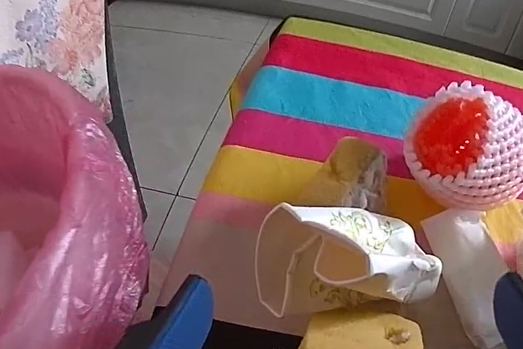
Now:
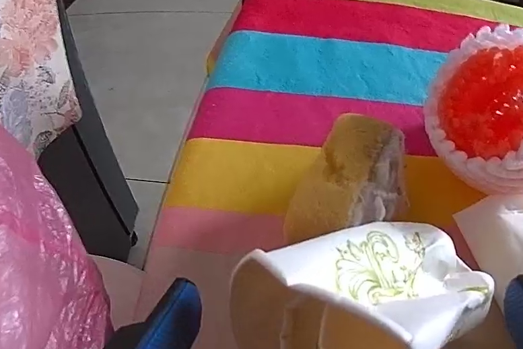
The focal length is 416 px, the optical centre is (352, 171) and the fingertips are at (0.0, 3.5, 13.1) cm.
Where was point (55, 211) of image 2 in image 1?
[128, 179]
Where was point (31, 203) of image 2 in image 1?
[116, 167]
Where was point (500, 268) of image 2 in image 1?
[449, 258]
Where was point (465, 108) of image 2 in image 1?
[433, 140]
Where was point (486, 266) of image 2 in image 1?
[438, 254]
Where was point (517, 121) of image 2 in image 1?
[469, 151]
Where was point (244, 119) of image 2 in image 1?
[269, 135]
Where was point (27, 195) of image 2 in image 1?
[114, 161]
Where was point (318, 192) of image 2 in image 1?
[321, 186]
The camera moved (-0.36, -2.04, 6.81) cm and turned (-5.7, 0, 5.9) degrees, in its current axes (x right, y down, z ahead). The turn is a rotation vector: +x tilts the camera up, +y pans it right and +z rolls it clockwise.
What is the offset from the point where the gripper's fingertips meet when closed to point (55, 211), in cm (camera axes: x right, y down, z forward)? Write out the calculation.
In image 1: (128, 179)
Lens distortion: too large to triangulate
Estimated depth ≈ 13.6 cm
Right of the camera ≈ -12.0 cm
Down from the camera ≈ 1.6 cm
From the fingertips = (right, down, depth) - fingertips = (-12.0, 1.6, 13.6) - (0.0, 3.5, 13.1) = (-12.0, -1.9, 0.5) cm
Between the fingers? no
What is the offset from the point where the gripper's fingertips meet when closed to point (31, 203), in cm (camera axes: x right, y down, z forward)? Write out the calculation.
In image 1: (116, 167)
Lens distortion: too large to triangulate
Estimated depth ≈ 11.7 cm
Right of the camera ≈ -11.6 cm
Down from the camera ≈ 1.1 cm
From the fingertips = (right, down, depth) - fingertips = (-11.6, 1.1, 11.7) - (0.0, 3.5, 13.1) = (-11.6, -2.4, -1.4) cm
Between the fingers? no
